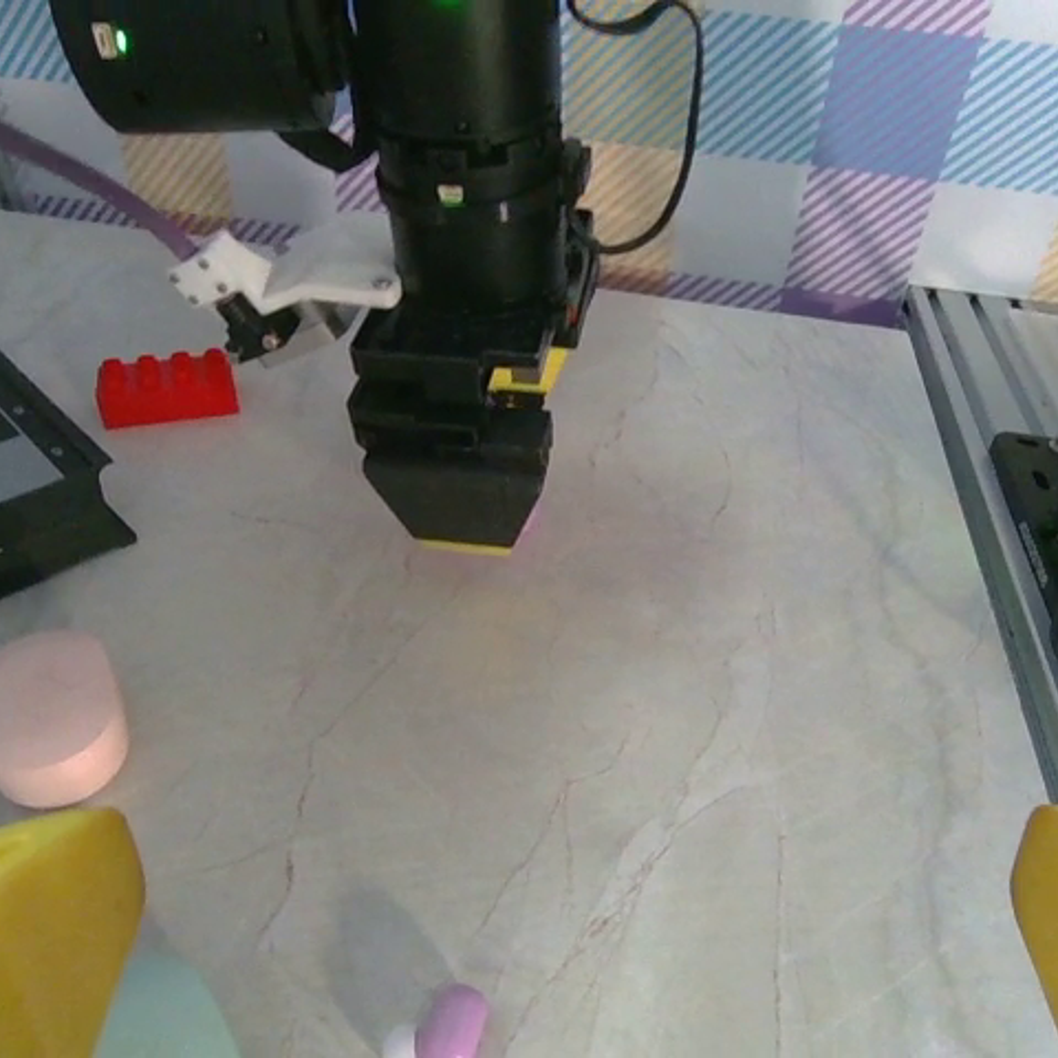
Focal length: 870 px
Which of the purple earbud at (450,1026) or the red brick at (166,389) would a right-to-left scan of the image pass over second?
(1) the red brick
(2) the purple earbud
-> (1) the red brick
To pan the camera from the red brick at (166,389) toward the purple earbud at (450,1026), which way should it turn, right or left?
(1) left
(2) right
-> (2) right
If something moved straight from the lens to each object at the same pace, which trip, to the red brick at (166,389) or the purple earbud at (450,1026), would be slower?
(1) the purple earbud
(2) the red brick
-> (2) the red brick
